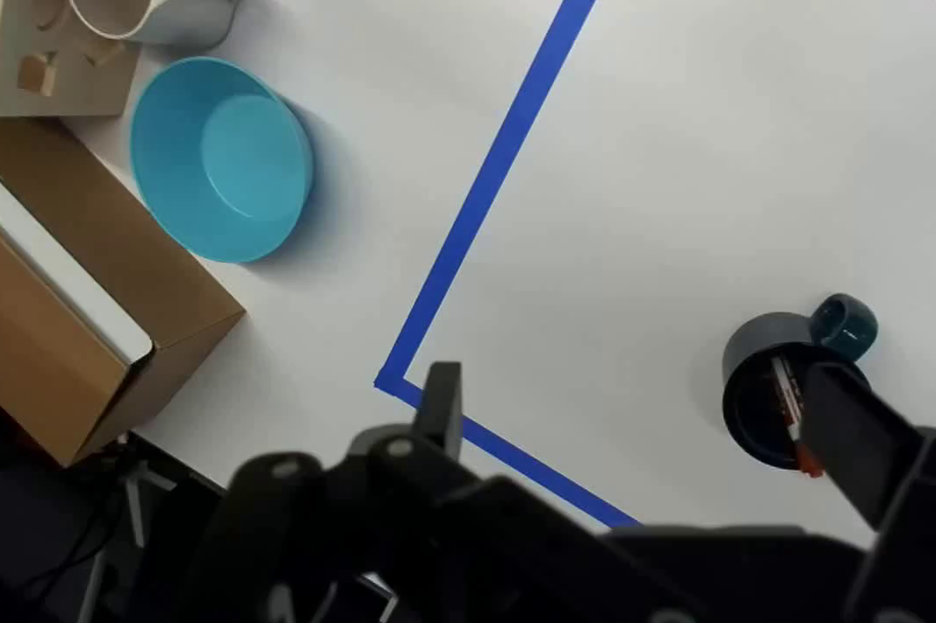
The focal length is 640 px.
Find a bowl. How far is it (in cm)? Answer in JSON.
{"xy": [220, 147], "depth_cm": 62.5}
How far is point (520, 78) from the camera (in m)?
0.534
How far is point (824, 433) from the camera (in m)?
0.149
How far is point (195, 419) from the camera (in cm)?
75.1
